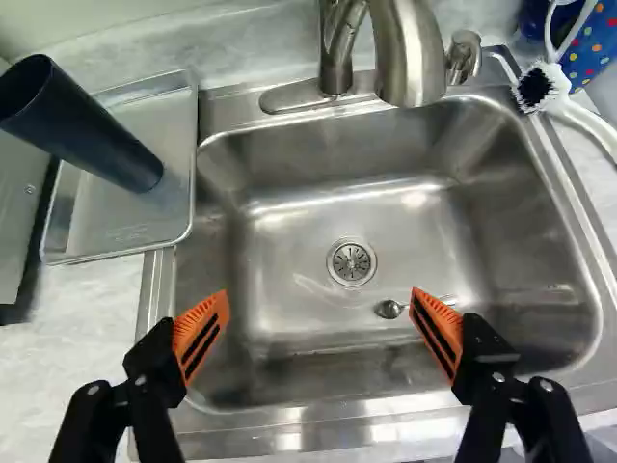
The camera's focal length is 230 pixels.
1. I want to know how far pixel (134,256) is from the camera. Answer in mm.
Close to 365mm.
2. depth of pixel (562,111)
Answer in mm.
About 328mm.
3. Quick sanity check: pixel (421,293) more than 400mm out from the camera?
No.
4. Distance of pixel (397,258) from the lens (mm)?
Maybe 505mm.
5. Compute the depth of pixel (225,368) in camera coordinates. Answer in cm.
Depth: 35.7cm.
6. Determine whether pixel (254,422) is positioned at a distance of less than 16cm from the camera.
No.
